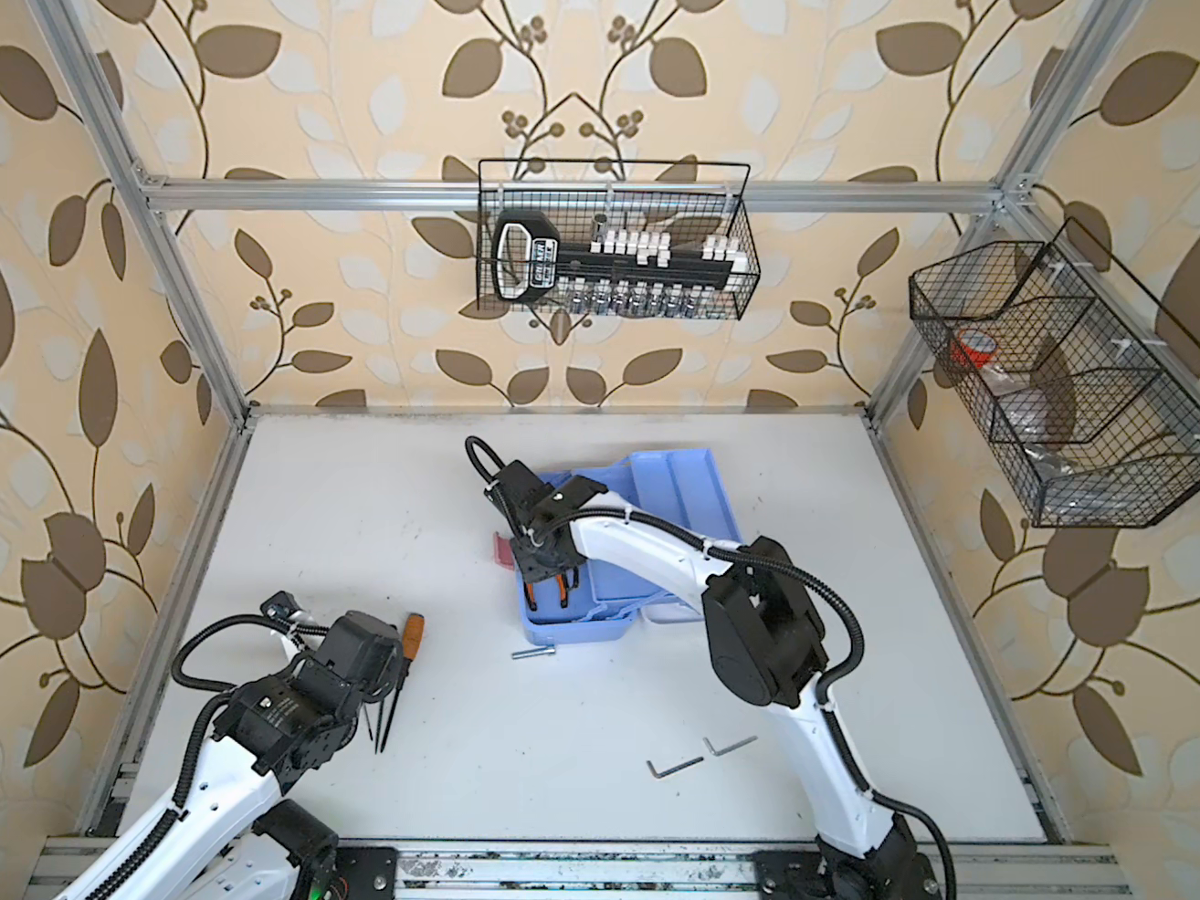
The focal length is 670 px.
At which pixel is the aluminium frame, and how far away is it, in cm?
(237, 392), 123.0 cm
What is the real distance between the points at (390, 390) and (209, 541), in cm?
40.1
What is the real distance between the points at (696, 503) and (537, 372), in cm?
39.8
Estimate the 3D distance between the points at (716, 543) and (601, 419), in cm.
64.1
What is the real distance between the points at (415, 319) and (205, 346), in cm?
36.6
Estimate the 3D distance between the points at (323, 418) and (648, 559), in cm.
78.3
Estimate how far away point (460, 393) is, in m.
1.237
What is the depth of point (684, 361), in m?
1.186
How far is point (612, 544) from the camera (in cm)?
67.3
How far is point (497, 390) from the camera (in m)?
1.236
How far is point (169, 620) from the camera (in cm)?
102.2
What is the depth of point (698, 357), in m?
1.181
